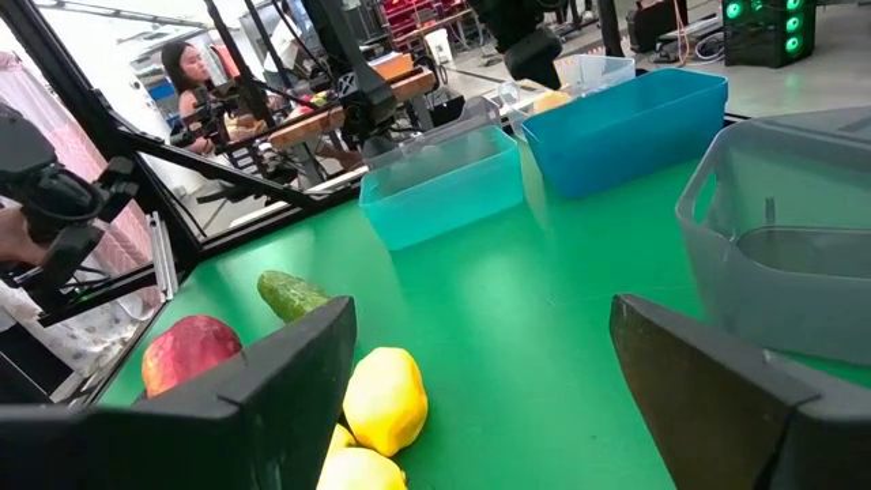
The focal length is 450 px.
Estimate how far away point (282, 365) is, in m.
0.073
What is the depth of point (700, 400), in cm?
7.4
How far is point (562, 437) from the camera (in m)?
0.271
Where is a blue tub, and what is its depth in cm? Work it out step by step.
Pixel: (640, 128)
Opposite edges: (537, 161), (725, 98)
Apparent span = sqrt((725 - 537)^2 + (161 - 98)^2) = 198 px
Real span ≈ 20.3 cm
Depth = focal length * real span / apparent span = 450 * 20.3 / 198 = 46.1 cm
